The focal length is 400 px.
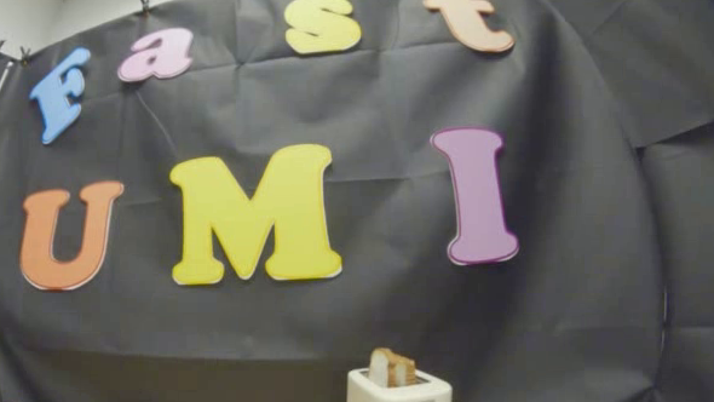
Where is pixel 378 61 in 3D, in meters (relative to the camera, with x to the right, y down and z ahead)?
(0.076, -0.394, 0.944)

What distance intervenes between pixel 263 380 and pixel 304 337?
0.439 ft

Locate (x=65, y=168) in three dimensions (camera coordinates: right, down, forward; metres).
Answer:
(-0.786, -0.154, 0.908)

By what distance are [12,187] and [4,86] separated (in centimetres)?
55.7

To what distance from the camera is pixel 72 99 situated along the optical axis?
99.8cm

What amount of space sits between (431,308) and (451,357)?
12.4cm

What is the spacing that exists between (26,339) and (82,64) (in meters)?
1.020

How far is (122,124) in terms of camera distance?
0.949 metres

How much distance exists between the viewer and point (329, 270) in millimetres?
768

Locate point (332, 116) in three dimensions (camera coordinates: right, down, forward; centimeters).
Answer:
(-4.5, -21.7, 89.3)

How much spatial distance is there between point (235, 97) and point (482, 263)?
2.290 ft

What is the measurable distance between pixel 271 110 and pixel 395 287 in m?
0.525

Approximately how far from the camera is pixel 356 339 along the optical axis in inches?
28.63

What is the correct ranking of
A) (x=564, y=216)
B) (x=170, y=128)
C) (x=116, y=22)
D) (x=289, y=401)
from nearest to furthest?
(x=289, y=401) < (x=564, y=216) < (x=170, y=128) < (x=116, y=22)

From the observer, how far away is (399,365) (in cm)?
58.7

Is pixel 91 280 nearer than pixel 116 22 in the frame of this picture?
Yes

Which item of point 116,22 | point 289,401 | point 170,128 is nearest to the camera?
point 289,401

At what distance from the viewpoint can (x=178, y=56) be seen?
1.013 metres

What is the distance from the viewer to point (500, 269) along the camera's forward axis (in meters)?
0.764

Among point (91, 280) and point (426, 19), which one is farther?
point (426, 19)

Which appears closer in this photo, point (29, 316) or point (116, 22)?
point (29, 316)

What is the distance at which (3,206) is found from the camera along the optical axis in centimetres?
84.5

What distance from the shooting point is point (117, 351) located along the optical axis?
70.1cm
